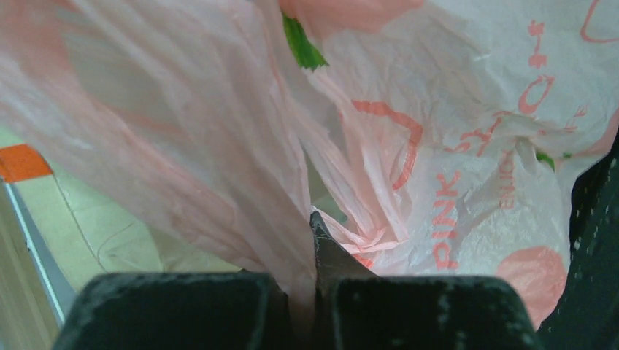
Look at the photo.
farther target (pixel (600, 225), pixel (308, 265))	Pixel (600, 225)
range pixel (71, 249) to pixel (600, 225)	19.1 inches
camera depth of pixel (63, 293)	11.7 inches
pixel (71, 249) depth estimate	11.9 inches
